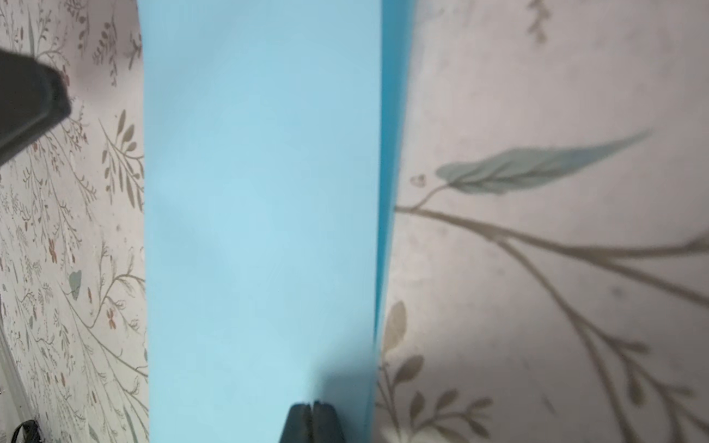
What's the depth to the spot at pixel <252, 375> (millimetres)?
It's roughly 112 mm from the lens.
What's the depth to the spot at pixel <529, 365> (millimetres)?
It's roughly 66 mm from the lens.
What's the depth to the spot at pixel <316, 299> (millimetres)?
It's roughly 92 mm from the lens.
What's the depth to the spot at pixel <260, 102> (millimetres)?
It's roughly 93 mm from the lens.
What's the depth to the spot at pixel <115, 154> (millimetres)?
It's roughly 159 mm from the lens.
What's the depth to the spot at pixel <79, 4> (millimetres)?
It's roughly 162 mm from the lens.
